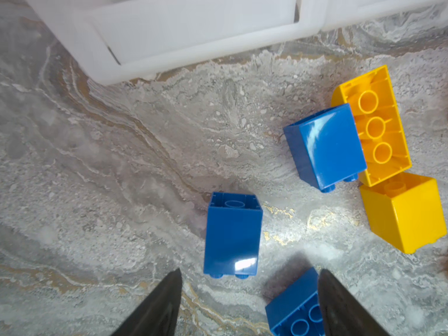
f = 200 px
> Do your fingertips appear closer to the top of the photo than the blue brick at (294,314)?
Yep
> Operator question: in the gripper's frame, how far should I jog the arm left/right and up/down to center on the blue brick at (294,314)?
Right: 3.2 cm, down: 6.4 cm
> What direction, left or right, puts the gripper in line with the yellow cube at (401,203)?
Right
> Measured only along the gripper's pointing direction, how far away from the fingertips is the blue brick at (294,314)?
Roughly 2.0 cm
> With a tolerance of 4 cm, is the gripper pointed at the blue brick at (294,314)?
Nope
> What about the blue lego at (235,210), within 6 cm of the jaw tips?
Yep
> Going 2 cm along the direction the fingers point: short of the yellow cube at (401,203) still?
Yep
